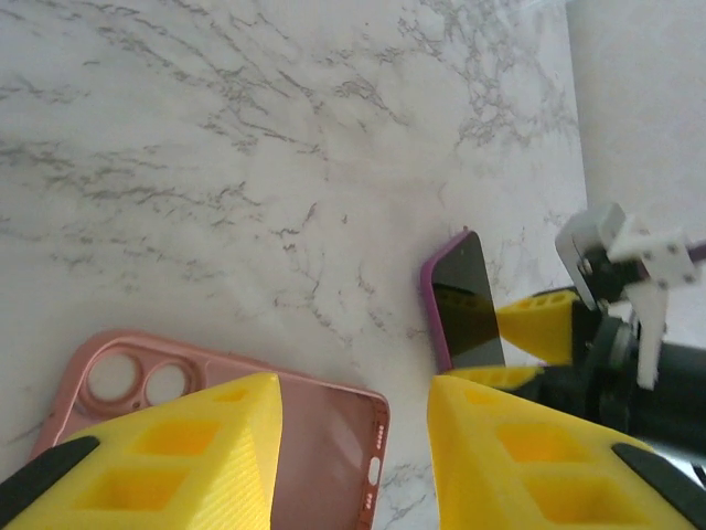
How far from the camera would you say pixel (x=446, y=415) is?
7.9 centimeters.

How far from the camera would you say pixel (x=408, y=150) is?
26.5 centimeters.

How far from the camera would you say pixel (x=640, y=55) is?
58.0 centimeters.

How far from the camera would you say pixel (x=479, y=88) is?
35.1 centimeters.

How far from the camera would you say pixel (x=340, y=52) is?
22.2 centimeters.

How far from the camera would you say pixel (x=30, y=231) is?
11.8 centimeters.

